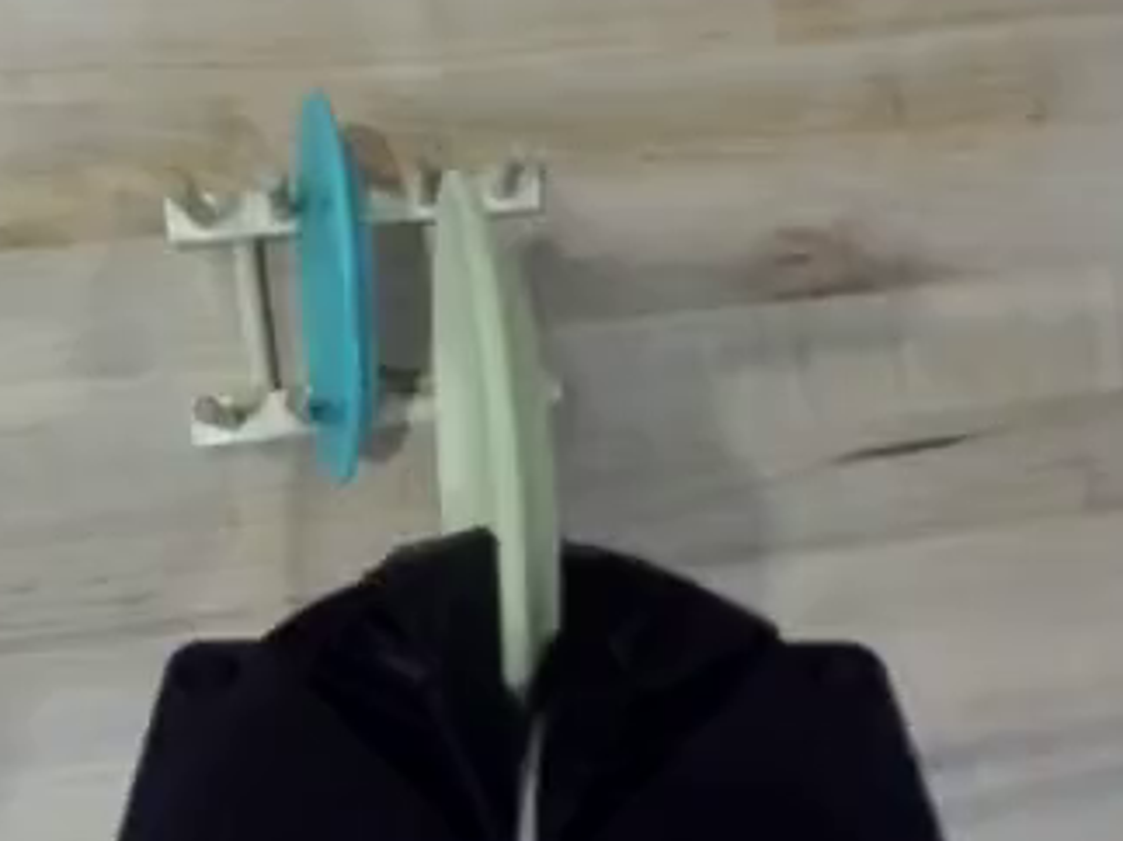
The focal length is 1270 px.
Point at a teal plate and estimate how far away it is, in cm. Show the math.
Pixel: (332, 189)
Endpoints: (325, 98), (346, 479)
Size in pixels = √((346 − 325)² + (479 − 98)²) = 382 px
Real size ≈ 10.7 cm
Distance = focal length × real size / size in pixels = 1270 × 10.7 / 382 = 35.6 cm
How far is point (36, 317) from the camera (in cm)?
43.3
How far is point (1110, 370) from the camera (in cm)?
47.3
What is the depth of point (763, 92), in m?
0.457
